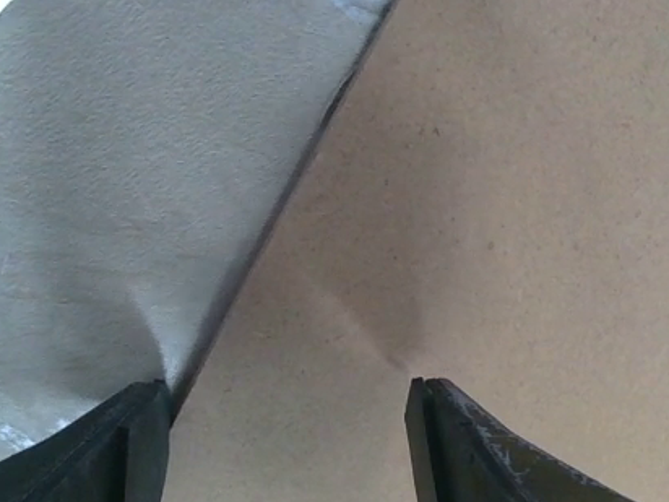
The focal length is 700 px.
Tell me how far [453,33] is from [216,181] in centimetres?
5.5

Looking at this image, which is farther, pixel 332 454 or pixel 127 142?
pixel 332 454

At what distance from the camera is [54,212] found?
0.128 metres

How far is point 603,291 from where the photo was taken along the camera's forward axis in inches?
6.88

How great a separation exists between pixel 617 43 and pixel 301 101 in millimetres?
70

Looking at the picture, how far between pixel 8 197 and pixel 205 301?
4.2 centimetres

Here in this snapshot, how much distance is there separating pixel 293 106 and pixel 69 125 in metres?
0.041

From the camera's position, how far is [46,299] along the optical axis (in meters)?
0.133

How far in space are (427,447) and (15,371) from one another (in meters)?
0.083

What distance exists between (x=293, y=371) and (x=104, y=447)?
0.060 m

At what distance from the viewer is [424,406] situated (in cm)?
14.3

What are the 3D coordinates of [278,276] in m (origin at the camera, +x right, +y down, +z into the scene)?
(-0.012, 0.006, 0.147)

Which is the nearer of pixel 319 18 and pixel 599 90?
pixel 319 18

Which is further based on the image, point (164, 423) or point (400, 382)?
point (400, 382)

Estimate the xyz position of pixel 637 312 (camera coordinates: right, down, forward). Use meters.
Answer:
(0.079, 0.016, 0.181)

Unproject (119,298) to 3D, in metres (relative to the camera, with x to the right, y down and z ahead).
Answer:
(-0.043, 0.009, 0.138)

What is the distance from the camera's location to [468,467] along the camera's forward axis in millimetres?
104

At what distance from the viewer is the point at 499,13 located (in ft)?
0.458

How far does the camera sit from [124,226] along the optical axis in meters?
0.133

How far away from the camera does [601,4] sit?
0.146 meters

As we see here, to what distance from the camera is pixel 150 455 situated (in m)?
0.127
